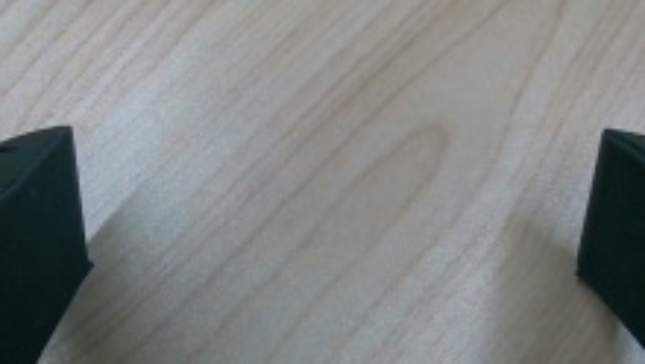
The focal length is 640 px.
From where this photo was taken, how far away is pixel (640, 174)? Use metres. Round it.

Roughly 0.08m from the viewpoint.

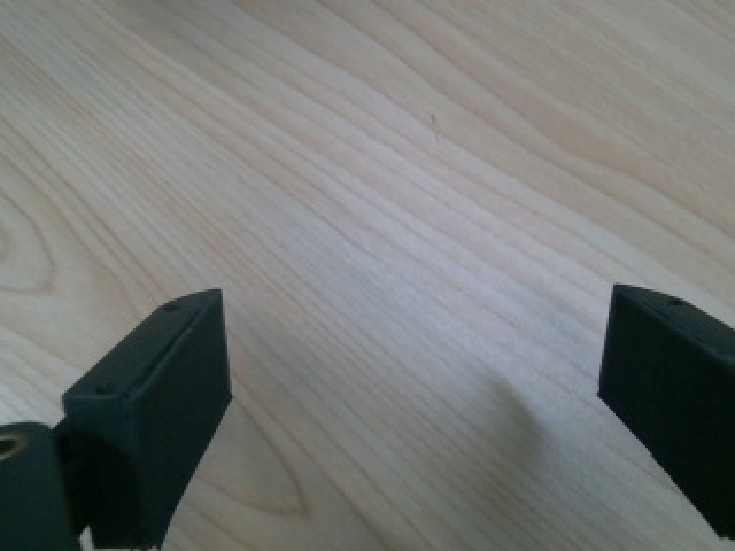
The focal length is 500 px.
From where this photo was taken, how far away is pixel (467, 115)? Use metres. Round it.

Roughly 0.15m from the viewpoint.

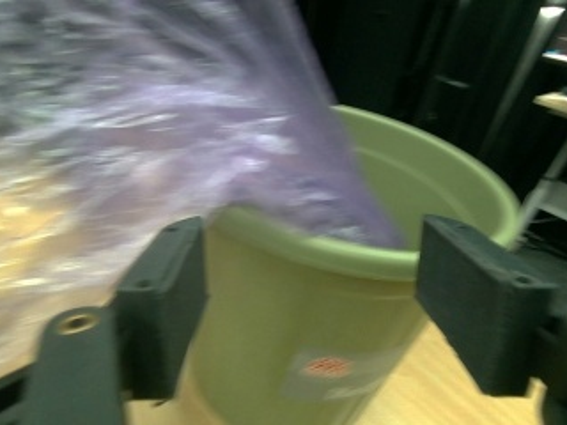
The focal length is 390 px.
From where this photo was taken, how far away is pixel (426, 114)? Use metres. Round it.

Roughly 1.59m from the viewpoint.

